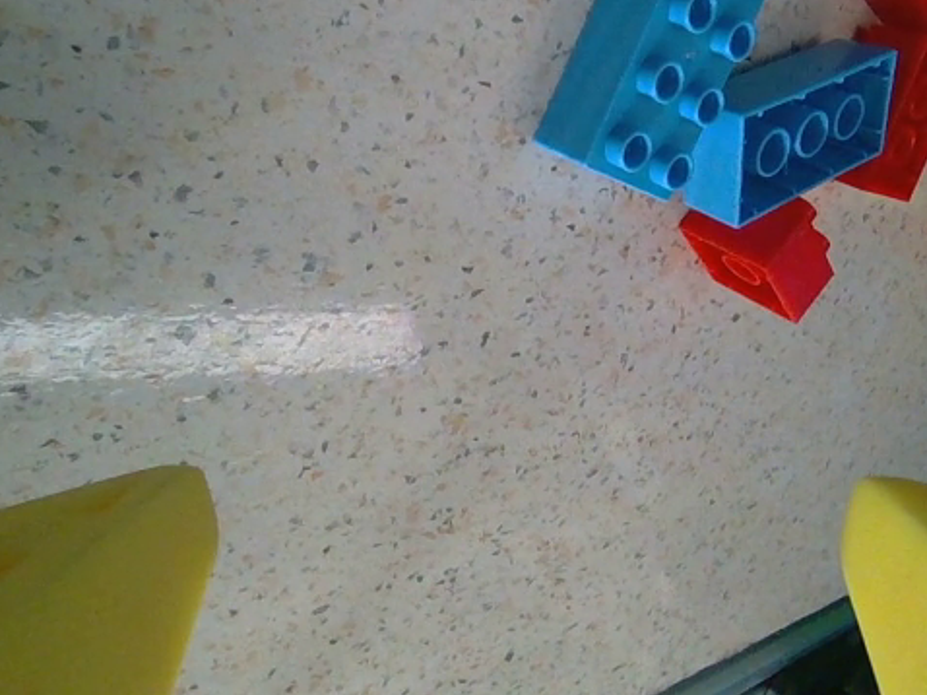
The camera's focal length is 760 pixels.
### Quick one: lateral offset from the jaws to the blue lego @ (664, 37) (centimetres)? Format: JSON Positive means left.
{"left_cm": -2.8}

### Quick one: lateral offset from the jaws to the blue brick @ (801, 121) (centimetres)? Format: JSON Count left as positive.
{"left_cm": -7.1}

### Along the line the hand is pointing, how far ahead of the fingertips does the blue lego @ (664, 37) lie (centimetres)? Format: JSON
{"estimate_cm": 9.5}

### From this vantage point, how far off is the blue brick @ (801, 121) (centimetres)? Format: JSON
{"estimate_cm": 19.6}

